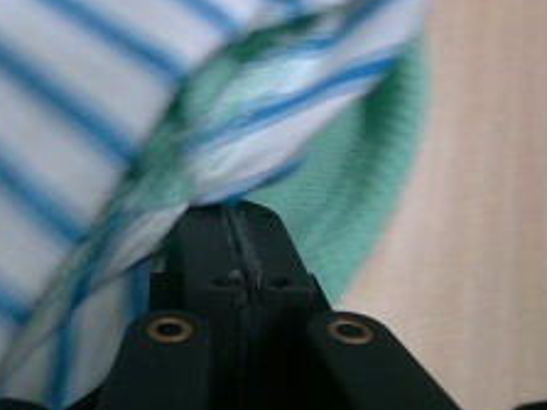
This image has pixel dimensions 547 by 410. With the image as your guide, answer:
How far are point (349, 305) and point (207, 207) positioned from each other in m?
0.045

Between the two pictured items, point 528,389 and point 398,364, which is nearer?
point 398,364

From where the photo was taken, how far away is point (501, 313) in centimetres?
13.2

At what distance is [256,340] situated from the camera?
0.077 metres

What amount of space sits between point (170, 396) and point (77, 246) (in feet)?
0.119

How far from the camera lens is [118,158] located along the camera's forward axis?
87 mm

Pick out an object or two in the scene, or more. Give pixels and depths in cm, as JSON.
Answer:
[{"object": "green cloth", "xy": [374, 163], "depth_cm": 13.4}, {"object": "striped cloth", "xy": [30, 163], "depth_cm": 8.4}]

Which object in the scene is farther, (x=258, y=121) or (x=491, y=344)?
(x=491, y=344)

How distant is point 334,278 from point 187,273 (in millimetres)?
51

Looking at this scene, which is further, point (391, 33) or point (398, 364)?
point (391, 33)

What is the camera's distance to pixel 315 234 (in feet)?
0.380

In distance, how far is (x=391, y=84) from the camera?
0.143 metres

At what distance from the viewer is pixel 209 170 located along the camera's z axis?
0.308 ft

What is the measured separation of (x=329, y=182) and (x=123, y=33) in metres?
0.060

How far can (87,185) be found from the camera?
0.280 feet

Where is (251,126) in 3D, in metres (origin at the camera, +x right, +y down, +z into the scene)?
(-0.004, -0.014, 0.098)

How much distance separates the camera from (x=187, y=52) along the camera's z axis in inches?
3.66

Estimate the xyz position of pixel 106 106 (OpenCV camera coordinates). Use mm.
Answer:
(-29, -17, 89)
